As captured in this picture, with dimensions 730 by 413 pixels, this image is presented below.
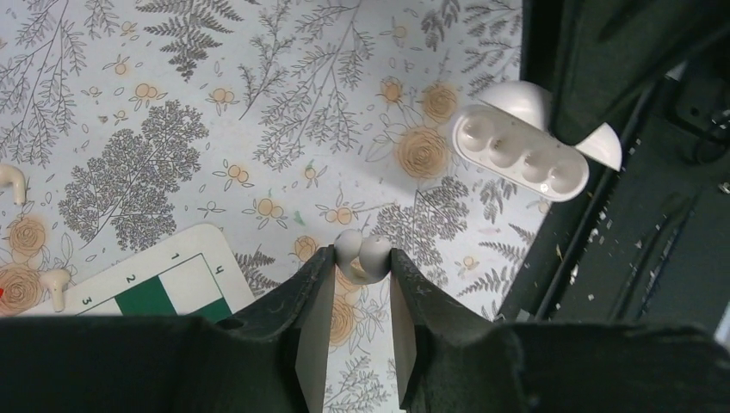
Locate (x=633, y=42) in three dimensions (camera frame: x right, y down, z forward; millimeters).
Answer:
(85, -54, 117)

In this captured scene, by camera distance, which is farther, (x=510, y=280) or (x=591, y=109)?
(x=510, y=280)

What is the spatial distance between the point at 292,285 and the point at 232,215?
0.659 feet

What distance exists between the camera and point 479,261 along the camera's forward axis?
287mm

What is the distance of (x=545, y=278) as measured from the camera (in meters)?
0.289

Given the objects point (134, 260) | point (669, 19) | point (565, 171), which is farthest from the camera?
point (134, 260)

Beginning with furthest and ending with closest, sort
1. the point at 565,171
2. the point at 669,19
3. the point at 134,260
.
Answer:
1. the point at 134,260
2. the point at 565,171
3. the point at 669,19

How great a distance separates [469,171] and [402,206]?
0.059 meters

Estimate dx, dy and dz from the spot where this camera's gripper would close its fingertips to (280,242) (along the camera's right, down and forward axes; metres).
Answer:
(-0.064, 0.006, 0.135)

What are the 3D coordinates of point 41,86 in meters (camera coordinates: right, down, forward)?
(-0.252, -0.096, 0.284)

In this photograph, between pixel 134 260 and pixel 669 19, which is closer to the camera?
pixel 669 19

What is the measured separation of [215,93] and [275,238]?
122 millimetres

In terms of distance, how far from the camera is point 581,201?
293 millimetres

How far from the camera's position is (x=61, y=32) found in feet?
0.936

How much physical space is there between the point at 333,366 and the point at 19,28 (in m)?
0.356

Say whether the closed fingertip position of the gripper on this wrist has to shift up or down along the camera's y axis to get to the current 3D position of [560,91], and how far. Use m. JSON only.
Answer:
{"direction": "up", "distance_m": 0.059}

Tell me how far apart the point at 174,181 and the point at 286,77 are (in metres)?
0.119

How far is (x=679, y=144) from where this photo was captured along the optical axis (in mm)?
290

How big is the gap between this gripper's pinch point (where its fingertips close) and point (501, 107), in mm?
77

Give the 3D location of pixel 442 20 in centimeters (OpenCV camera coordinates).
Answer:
(6.0, -15.1, 29.2)

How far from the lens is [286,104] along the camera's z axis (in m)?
0.287

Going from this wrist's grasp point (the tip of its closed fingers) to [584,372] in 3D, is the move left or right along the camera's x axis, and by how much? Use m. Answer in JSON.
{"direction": "right", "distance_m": 0.021}

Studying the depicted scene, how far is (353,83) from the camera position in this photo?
0.948 ft

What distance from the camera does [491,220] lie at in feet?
0.946

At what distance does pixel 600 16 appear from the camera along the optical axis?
0.113 m

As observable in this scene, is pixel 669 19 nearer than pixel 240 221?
Yes

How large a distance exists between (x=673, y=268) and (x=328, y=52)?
1.046 feet
